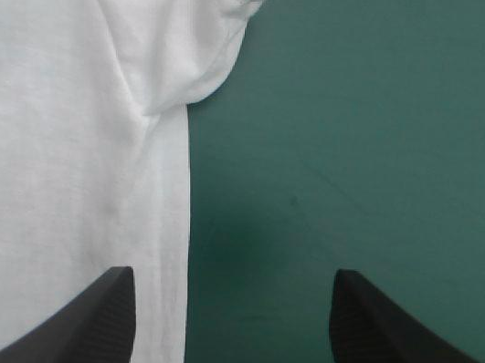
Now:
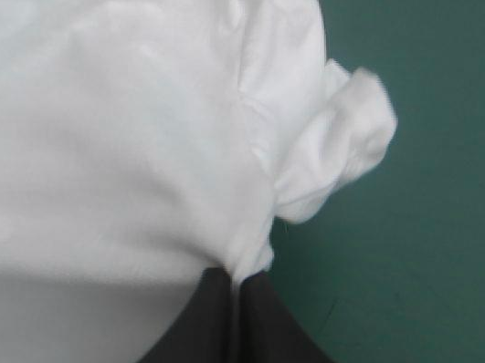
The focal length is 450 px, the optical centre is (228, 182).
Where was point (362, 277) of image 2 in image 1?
[250, 183]
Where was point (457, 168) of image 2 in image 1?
[359, 30]
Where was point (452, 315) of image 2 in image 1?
[361, 218]
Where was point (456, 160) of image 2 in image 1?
[357, 19]
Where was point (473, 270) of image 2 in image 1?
[383, 160]
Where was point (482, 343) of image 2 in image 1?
[397, 249]
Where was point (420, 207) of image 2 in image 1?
[317, 85]
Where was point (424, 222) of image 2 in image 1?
[322, 104]
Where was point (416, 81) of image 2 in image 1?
out of view
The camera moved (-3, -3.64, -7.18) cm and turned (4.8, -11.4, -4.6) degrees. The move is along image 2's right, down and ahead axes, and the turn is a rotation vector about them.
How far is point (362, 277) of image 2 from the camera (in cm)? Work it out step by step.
Match in image 1: (250, 183)
Lens distortion: small
Corrected for the turn = (250, 183) rotated by (-4.8, 11.4, 4.6) degrees = (340, 227)
Disparity in y = 227 - 277 = -50 px
Pixels from centre = 227 - 182 = 45 px
Depth = (focal length * move down - pixels from centre * move ahead) / disparity = (450 * (-3.64) - 45 * (-7.18)) / (-50) = (-1638 - (-323.1)) / (-50) = -1314.9 / (-50) = 26.3 cm
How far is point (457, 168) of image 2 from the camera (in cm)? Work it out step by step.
Match in image 1: (359, 30)
Lens distortion: small
Corrected for the turn = (359, 30) rotated by (-4.8, 11.4, 4.6) degrees = (470, 75)
Disparity in y = 75 - 168 = -93 px
Pixels from centre = 75 - 182 = -107 px
Depth = (focal length * move down - pixels from centre * move ahead) / disparity = (450 * (-3.64) - (-107) * (-7.18)) / (-93) = (-1638 - 768.26) / (-93) = -2406.26 / (-93) = 25.9 cm
